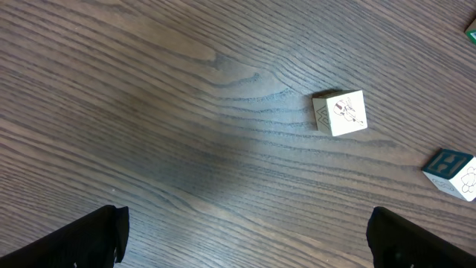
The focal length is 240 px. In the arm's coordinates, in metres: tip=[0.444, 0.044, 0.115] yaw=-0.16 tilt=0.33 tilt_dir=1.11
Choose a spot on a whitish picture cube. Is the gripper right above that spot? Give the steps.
Whitish picture cube: at (339, 106)
Going straight down, the gripper lands at: (223, 153)
Gap right in the image ≈ 0.089 m
Gap up in the image ≈ 0.043 m
Image right, in the arm's axes = (cos(yaw), sin(yaw)) = (cos(-0.16), sin(-0.16)) = (0.987, -0.159)
Image up, in the arm's axes = (-sin(yaw), cos(yaw)) = (0.159, 0.987)
Move = gap right × image right + gap up × image up = 0.089 × (0.987, -0.159) + 0.043 × (0.159, 0.987) = (0.095, 0.028) m
Target = tip + move = (0.444, 0.044) + (0.095, 0.028) = (0.539, 0.072) m
Distance to move = √(0.095² + 0.028²) = 0.099 m
Lined up (within 0.02 m)? 0.099 ≥ 0.02, so no
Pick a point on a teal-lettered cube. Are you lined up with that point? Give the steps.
Teal-lettered cube: at (450, 168)
Going straight down, the gripper lands at: (223, 153)
Gap right in the image ≈ 0.203 m
Gap up in the image ≈ -0.012 m
Image right, in the arm's axes = (cos(yaw), sin(yaw)) = (cos(-0.16), sin(-0.16)) = (0.987, -0.159)
Image up, in the arm's axes = (-sin(yaw), cos(yaw)) = (0.159, 0.987)
Move = gap right × image right + gap up × image up = 0.203 × (0.987, -0.159) + (-0.012) × (0.159, 0.987) = (0.198, -0.044) m
Target = tip + move = (0.444, 0.044) + (0.198, -0.044) = (0.642, 0.000) m
Distance to move = √(0.198² + (-0.044)²) = 0.203 m
Lined up (within 0.02 m)? 0.203 ≥ 0.02, so no
